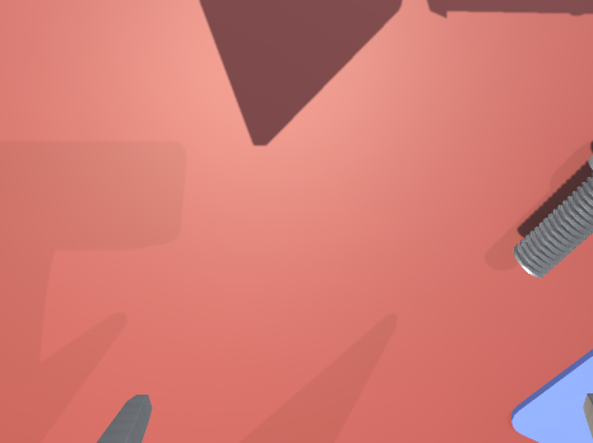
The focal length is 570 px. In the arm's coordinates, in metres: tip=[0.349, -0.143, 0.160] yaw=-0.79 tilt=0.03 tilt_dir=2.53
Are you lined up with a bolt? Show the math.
Bolt: at (591, 205)
Where the gripper would land: (373, 198)
Error right in the image: about 0.059 m
Error up in the image: about 0.008 m
Image right, in the arm's axes = (cos(yaw), sin(yaw)) = (cos(-0.79), sin(-0.79)) = (0.704, -0.710)
Image up, in the arm's axes = (-sin(yaw), cos(yaw)) = (0.710, 0.704)
Move = error right * image right + error up * image up = 0.059 * (0.704, -0.710) + 0.008 * (0.710, 0.704) = (0.047, -0.036) m
Goal = tip + move = (0.349, -0.143) + (0.047, -0.036) = (0.396, -0.179) m
Length of the move = sqrt(0.047^2 + (-0.036)^2) = 0.059 m
Lined up (within 0.02 m)? 0.059 >= 0.02, so no
